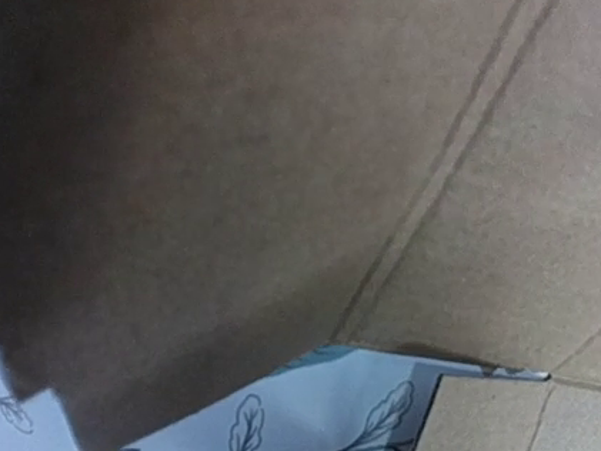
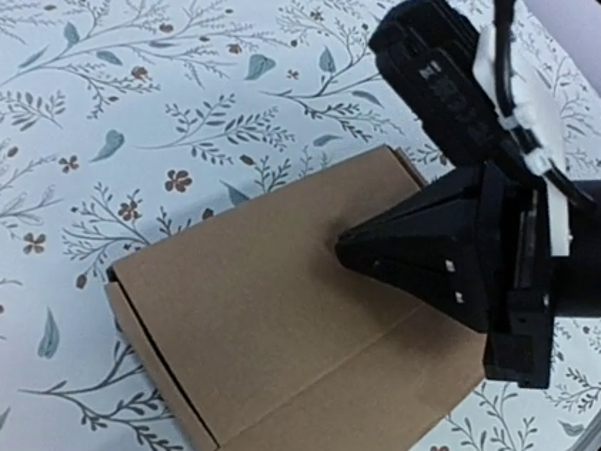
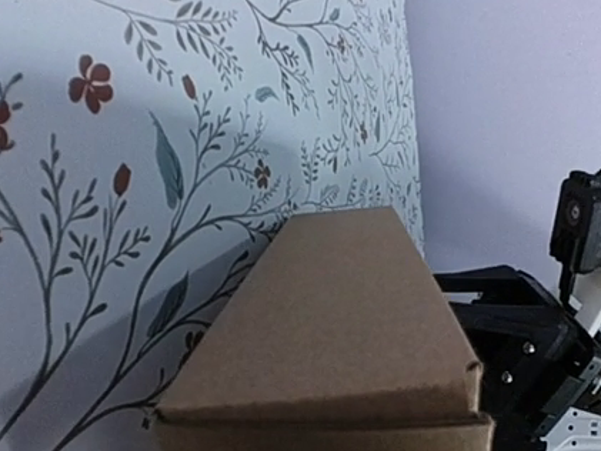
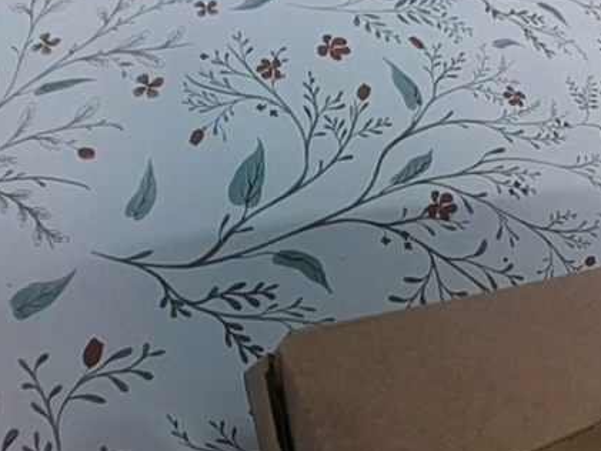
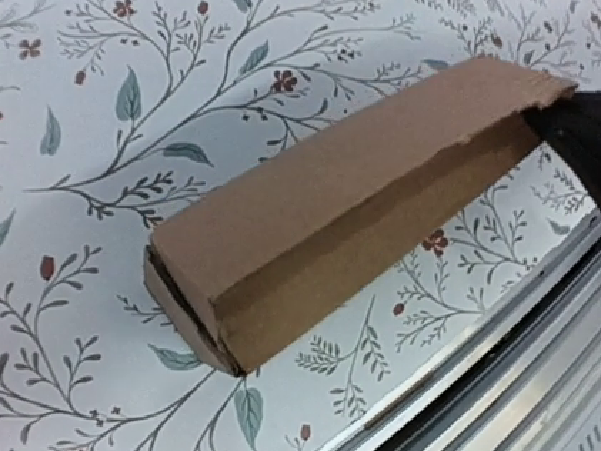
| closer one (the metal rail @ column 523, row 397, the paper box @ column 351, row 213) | paper box |
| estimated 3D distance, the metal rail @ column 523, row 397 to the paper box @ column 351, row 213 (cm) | 23 |
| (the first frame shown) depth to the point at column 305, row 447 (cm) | 10 |
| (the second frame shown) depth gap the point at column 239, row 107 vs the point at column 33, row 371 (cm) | 12 |
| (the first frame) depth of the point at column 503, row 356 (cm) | 10 |
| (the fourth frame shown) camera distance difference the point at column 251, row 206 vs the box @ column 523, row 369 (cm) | 11 |
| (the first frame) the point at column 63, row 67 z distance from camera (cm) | 8 |
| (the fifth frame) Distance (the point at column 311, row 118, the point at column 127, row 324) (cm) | 15 |
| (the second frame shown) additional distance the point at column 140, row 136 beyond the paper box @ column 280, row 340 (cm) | 9 |
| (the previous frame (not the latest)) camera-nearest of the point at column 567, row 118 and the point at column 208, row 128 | point at column 208, row 128 |
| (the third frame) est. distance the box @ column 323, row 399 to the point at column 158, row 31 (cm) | 13 |
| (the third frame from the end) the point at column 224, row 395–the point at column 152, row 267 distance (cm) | 9 |
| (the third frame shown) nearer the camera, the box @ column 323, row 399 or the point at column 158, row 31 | box @ column 323, row 399 |
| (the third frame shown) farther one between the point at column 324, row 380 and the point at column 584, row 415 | point at column 584, row 415 |
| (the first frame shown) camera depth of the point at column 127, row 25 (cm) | 8 |
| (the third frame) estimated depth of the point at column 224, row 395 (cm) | 7 |
